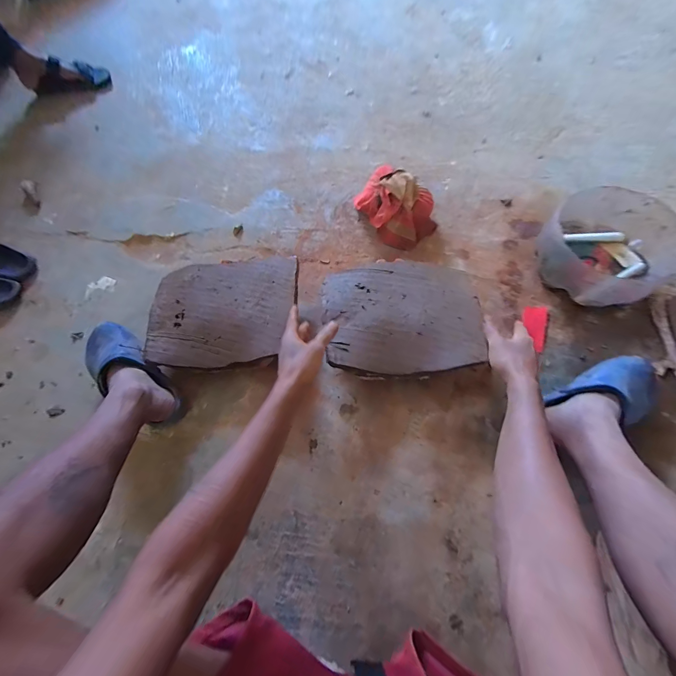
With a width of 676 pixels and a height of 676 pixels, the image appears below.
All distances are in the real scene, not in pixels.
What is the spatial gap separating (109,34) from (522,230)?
5.242 ft

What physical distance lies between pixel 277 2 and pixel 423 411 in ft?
5.293

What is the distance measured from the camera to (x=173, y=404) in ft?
2.031

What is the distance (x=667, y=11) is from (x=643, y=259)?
1.099 meters

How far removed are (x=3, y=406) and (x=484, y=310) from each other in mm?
1073

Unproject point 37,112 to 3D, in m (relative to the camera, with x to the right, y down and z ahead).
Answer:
(-1.003, -0.752, 1.065)

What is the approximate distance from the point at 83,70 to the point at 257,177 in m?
0.766

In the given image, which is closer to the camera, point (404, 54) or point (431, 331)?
point (431, 331)

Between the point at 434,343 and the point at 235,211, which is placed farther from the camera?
the point at 235,211

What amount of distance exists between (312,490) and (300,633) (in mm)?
206

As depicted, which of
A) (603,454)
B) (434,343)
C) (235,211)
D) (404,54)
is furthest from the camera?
(404,54)

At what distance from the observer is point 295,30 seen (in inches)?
45.22

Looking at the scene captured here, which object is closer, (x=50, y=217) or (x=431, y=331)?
(x=431, y=331)

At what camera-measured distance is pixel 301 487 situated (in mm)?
589

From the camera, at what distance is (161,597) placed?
289 millimetres

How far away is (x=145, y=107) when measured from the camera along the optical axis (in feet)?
3.351

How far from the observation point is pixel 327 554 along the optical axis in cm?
55.3

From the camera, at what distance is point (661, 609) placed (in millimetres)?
295

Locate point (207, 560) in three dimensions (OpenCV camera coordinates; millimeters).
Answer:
(-133, 226, 323)

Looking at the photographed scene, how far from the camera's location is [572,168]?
83.6cm

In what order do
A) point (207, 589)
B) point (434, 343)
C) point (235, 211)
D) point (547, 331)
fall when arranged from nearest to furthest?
1. point (207, 589)
2. point (434, 343)
3. point (547, 331)
4. point (235, 211)

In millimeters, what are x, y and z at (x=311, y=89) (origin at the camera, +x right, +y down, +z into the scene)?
(-87, -812, 1043)

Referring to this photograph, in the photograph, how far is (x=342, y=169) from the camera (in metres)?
0.888
